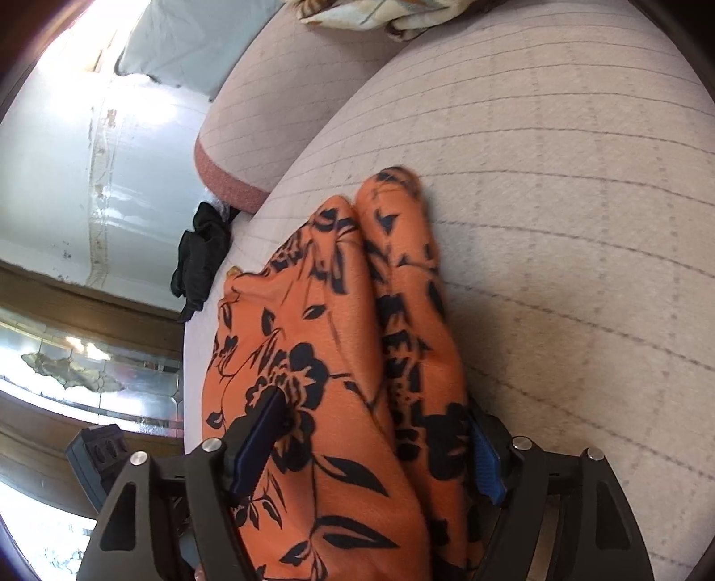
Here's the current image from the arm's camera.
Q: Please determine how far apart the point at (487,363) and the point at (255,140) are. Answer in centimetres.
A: 49.6
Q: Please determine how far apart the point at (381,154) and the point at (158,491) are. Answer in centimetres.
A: 26.9
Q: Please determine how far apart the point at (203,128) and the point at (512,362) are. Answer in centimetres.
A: 64.9
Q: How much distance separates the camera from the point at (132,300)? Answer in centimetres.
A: 94.9
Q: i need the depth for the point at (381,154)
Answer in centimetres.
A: 21.7
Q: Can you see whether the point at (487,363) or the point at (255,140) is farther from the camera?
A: point at (255,140)
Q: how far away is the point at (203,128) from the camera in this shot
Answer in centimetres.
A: 41.0
